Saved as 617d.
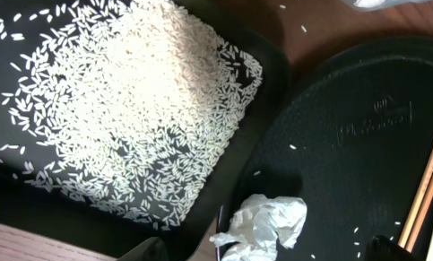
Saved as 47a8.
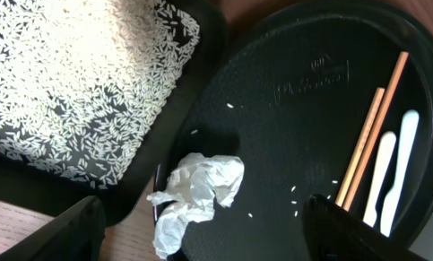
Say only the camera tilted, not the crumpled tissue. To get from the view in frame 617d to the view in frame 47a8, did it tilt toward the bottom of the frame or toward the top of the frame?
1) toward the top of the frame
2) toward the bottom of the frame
2
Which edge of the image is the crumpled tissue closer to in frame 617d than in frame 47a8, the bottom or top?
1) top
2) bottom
2
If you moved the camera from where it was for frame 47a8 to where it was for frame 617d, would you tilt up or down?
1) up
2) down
1
